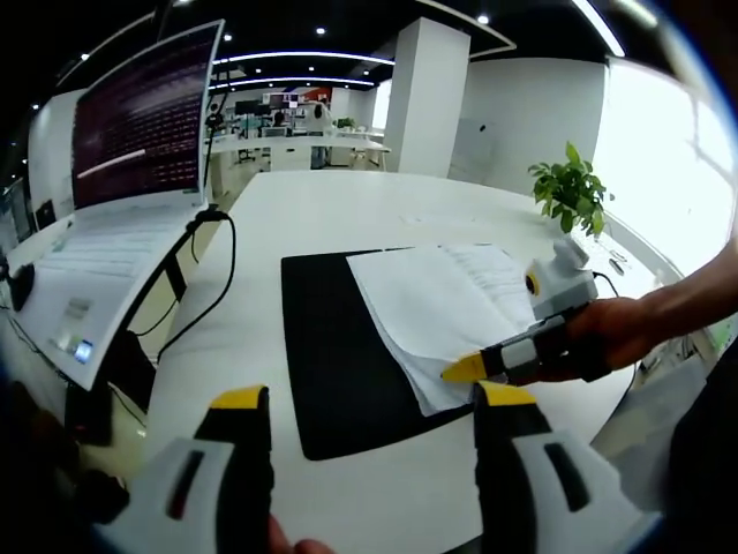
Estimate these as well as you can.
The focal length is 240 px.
What's the depth of the surface at x=413, y=72 in this frame? 2.01 meters
Judging from the image, how far is the surface at x=198, y=216 from the surface at x=446, y=151? 3.25 meters
Straight-line distance, the surface at x=452, y=129 to the surface at x=412, y=96? 0.72 meters
